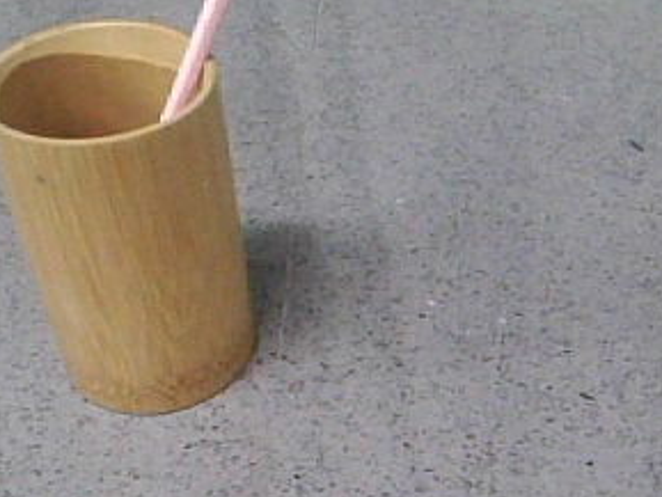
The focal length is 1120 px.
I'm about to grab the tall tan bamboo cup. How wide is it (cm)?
around 7.7 centimeters

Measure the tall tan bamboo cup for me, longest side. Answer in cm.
around 14.8 centimeters

